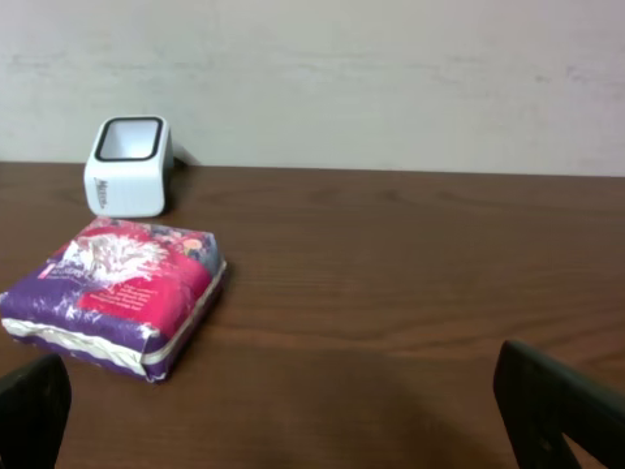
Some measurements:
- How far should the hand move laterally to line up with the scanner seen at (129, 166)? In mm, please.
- It's 159 millimetres left.
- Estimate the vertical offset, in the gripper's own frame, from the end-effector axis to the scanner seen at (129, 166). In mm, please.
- It's 54 millimetres down.
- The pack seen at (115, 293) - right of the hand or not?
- No
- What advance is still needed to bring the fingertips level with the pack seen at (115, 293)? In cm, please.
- 16.9 centimetres more.
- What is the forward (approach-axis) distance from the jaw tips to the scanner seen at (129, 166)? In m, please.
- Looks like 0.375 metres.
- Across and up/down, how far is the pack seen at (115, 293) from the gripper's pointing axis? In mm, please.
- Go 108 millimetres left and 85 millimetres down.
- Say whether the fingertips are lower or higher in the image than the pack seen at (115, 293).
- The fingertips are lower in the image.
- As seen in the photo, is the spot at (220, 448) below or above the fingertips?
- In the photo, the spot at (220, 448) is below the fingertips.
